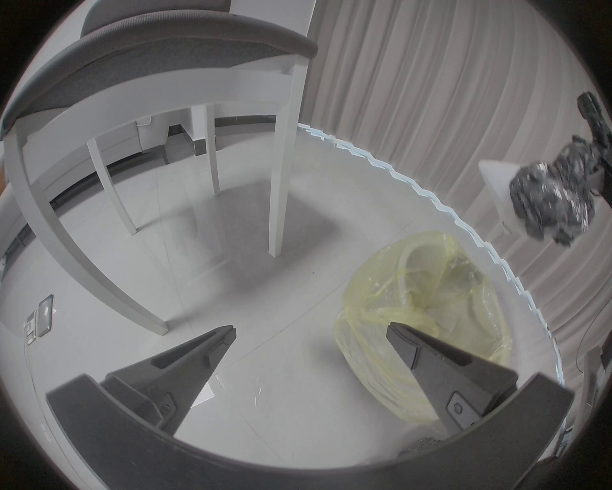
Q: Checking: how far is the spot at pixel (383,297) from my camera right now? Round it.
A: I'd estimate 6 inches.
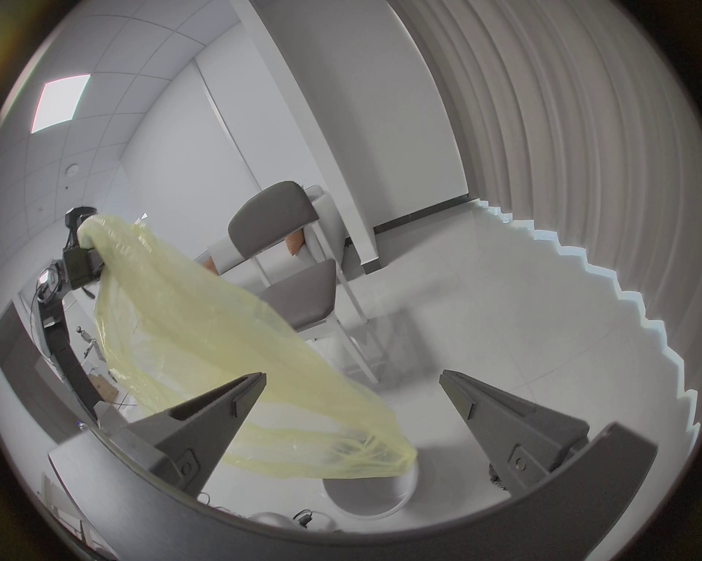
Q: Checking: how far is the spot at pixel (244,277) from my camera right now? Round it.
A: I'd estimate 58 inches.
